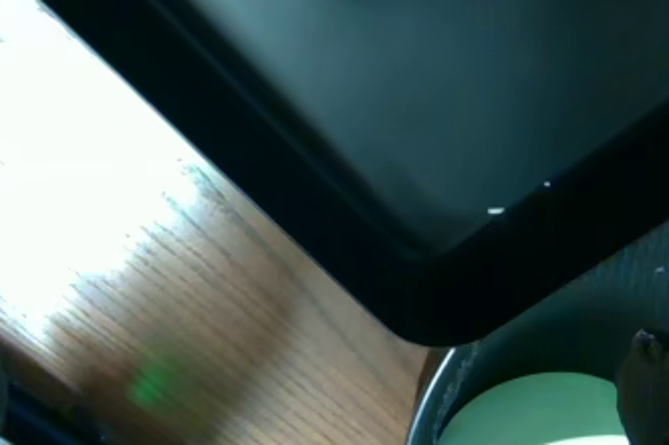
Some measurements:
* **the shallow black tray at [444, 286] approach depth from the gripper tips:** 0.125 metres
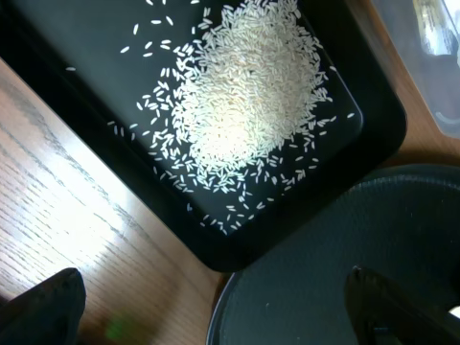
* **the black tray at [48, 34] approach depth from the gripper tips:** 0.164 metres
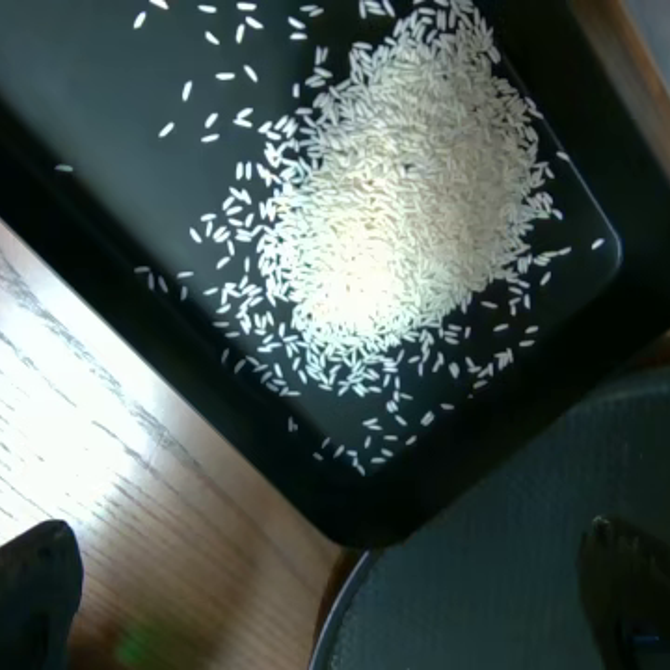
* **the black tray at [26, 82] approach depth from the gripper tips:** 0.165 metres
